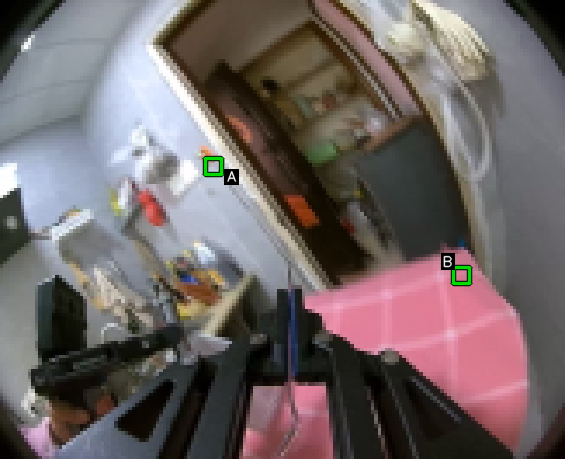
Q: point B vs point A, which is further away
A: point A
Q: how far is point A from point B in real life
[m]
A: 0.819
